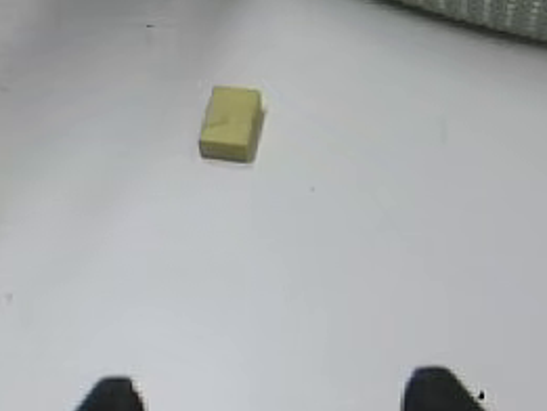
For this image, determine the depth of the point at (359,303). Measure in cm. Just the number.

37.9

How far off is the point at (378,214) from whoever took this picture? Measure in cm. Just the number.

40.4

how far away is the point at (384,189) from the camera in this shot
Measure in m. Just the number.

0.411

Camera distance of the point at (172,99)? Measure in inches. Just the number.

17.6

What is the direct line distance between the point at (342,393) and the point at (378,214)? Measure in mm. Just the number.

79

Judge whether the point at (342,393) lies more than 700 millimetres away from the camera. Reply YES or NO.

NO

